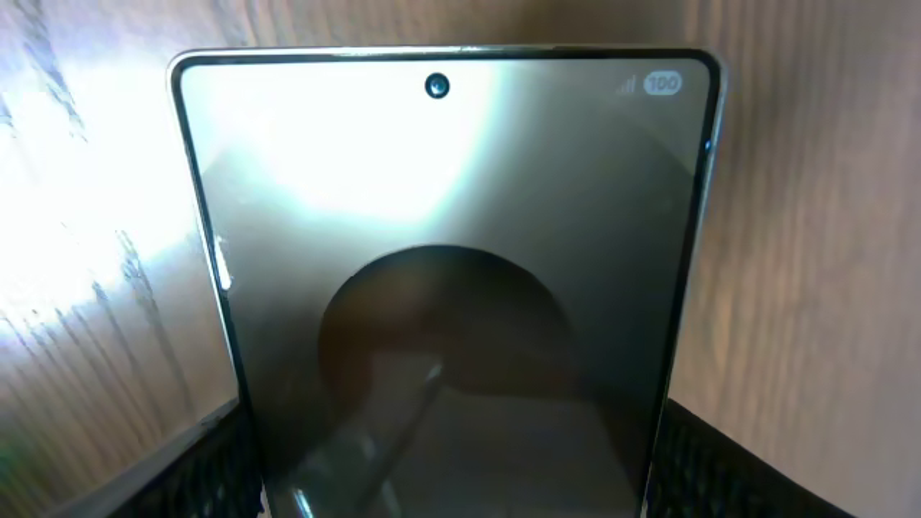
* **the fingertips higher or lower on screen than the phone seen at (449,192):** lower
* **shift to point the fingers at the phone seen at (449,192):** 1 millimetre to the left, 52 millimetres up
